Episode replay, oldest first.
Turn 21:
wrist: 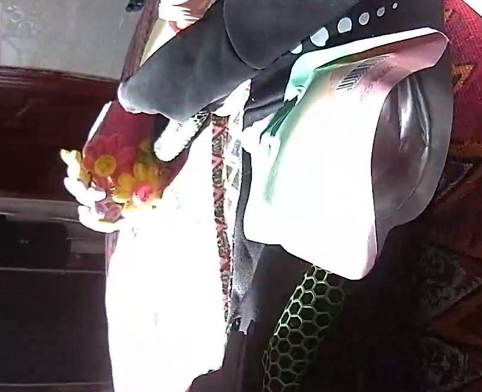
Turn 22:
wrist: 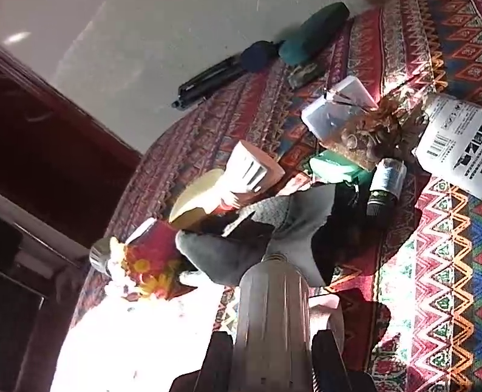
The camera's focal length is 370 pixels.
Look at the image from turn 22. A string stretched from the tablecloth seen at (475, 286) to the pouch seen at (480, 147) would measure 116 millimeters.
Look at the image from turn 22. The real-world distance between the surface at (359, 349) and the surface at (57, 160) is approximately 1717 millimeters.
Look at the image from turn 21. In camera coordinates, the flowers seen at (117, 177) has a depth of 278 millimeters.
